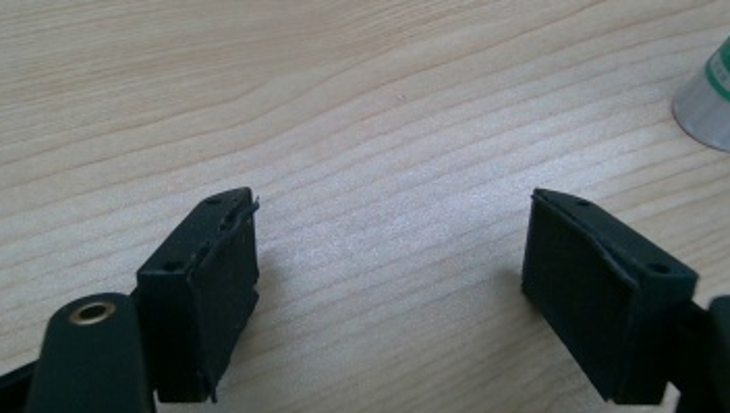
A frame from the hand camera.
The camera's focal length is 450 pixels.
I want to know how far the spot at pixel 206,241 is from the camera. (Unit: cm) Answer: 6.9
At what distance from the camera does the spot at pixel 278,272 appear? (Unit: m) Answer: 0.108
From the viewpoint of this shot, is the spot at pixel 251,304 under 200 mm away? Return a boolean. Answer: True
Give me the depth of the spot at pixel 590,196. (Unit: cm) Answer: 12.1
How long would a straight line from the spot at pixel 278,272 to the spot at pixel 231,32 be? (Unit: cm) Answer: 8.6
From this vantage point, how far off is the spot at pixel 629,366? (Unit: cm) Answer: 6.8
